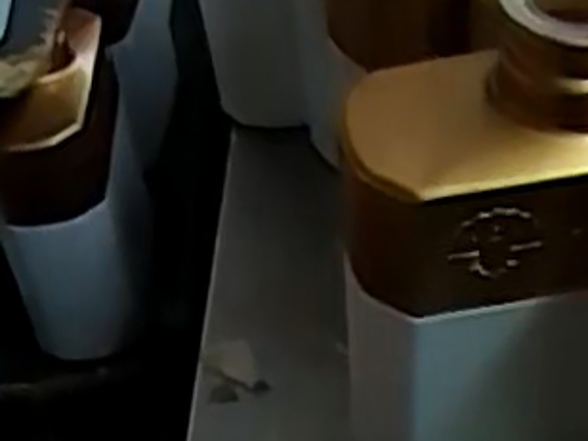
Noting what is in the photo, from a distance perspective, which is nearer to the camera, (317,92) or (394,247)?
(394,247)

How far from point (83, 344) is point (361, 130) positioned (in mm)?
353

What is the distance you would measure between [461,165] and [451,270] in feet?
0.107

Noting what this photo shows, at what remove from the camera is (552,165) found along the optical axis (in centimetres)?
27.6

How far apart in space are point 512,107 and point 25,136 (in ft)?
0.934

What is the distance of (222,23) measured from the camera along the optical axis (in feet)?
1.639

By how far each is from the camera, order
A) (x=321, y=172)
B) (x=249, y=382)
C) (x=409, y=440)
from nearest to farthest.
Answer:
1. (x=409, y=440)
2. (x=249, y=382)
3. (x=321, y=172)

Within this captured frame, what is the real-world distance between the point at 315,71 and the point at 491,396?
0.612 feet

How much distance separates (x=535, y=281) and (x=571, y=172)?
3.5 cm

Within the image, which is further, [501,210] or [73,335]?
[73,335]

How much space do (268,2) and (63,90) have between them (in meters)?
0.118

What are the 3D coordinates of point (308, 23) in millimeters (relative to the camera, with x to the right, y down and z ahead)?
(6, -76, 462)

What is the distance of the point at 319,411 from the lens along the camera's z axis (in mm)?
394

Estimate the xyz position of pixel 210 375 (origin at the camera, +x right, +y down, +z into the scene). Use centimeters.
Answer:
(-2.8, 5.4, 41.9)

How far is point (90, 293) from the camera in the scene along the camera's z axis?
58.9 centimetres

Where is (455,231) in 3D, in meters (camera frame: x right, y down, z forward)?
(0.039, 0.003, 0.285)

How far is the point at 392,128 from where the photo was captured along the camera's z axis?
0.291m

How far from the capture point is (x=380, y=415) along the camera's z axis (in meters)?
0.365

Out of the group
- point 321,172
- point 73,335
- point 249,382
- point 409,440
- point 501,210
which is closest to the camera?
point 501,210

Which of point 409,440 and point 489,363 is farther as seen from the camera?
point 409,440

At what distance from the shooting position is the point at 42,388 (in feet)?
1.957

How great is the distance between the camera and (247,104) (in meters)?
0.530

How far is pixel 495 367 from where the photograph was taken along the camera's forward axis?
33.2 centimetres
